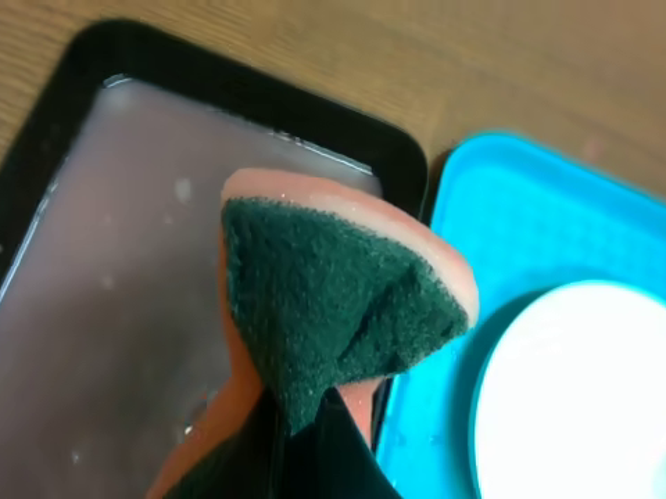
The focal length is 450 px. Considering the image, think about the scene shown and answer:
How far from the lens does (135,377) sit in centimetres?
20.6

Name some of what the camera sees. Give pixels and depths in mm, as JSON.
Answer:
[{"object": "teal tray", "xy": [504, 180], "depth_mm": 303}, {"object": "sponge", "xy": [336, 300], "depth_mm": 86}, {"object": "black-rimmed tray", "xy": [20, 208], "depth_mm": 196}]

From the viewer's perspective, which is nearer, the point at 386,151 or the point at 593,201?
the point at 386,151

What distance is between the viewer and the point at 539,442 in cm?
26.2

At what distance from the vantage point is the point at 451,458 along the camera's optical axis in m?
0.24

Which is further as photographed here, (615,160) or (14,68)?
(615,160)

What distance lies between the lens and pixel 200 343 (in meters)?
0.22

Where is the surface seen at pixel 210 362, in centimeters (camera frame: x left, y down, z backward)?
(6.1, 5.6, -21.8)

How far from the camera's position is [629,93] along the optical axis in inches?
14.40

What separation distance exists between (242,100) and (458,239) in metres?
0.15

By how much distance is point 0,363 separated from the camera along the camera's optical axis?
190mm

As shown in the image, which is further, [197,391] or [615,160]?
[615,160]

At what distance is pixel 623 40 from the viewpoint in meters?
0.38

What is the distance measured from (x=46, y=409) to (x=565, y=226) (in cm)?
31.7

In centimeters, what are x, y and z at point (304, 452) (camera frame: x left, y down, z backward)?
(0.5, 3.5, -7.6)

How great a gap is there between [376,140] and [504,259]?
109mm

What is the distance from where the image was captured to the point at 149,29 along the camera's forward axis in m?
0.22

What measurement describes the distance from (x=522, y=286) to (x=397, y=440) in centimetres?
12.3
